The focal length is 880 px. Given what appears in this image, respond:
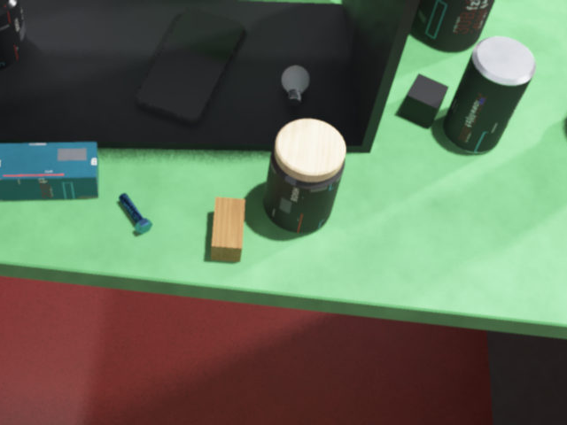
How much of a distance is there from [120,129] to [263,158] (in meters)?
0.156

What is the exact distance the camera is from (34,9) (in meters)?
1.015

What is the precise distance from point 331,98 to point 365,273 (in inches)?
8.55

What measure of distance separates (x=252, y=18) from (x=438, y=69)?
0.749ft

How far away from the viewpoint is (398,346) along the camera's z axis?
5.663ft

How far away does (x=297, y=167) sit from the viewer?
81.7 cm

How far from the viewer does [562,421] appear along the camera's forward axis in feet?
4.404

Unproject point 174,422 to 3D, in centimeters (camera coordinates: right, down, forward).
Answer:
(-19.6, 38.1, 159.3)

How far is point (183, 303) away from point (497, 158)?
888mm

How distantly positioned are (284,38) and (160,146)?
211 mm

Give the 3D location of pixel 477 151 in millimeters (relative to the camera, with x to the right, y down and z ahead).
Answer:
(214, -67, 979)

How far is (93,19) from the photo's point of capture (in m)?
1.016

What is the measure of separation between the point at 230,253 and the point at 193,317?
0.871 meters

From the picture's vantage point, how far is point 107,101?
37.54 inches

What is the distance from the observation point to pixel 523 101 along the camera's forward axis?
40.81 inches

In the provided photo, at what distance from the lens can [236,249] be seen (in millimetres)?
857

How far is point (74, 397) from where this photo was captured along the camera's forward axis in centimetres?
159.7

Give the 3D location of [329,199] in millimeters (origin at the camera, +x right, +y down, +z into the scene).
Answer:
(44, -13, 863)
